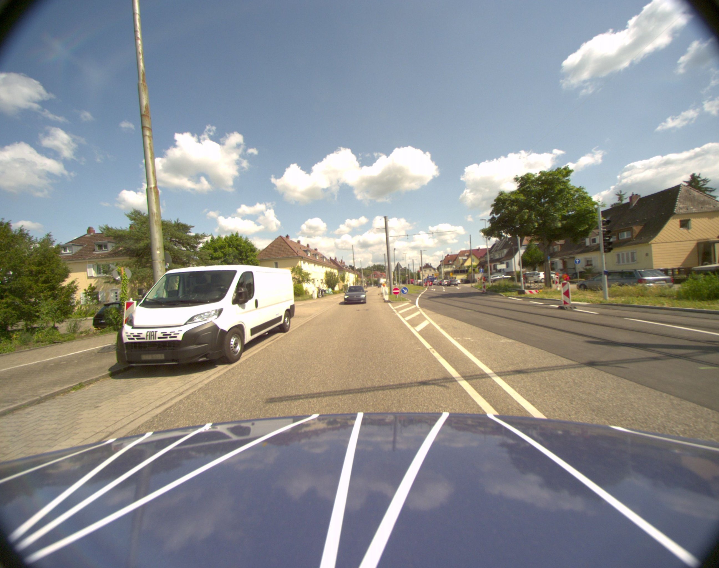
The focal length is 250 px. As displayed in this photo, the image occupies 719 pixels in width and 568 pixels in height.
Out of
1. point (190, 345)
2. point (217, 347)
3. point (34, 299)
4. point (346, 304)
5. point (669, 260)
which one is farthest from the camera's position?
point (669, 260)

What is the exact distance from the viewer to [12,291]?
8.41 m

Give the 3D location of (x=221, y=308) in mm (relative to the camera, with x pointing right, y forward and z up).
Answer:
(-2811, 5091, -441)

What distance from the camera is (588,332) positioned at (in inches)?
298

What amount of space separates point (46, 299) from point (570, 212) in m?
30.4

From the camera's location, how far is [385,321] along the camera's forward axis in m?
11.4

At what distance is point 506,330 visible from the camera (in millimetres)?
8457

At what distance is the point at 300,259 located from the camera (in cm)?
3957

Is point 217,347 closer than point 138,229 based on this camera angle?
Yes

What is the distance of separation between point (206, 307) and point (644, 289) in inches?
718

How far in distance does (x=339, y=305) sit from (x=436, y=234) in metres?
17.6

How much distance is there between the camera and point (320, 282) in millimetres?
49114

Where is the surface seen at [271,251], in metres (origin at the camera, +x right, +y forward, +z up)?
(-14.29, 40.45, 5.64)

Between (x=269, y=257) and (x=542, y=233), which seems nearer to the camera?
(x=542, y=233)

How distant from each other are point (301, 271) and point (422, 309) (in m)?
23.5

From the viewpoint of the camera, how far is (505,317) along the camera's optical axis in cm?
1118

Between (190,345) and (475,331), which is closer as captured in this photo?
(190,345)

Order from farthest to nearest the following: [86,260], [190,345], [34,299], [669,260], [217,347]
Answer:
1. [86,260]
2. [669,260]
3. [34,299]
4. [217,347]
5. [190,345]

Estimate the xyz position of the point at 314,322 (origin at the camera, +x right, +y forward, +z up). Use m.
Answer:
(-2.09, 11.31, -1.62)

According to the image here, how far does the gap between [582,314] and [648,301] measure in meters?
4.10

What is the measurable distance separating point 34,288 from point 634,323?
2056 cm

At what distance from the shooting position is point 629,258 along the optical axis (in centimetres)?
2799

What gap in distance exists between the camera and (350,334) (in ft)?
27.9
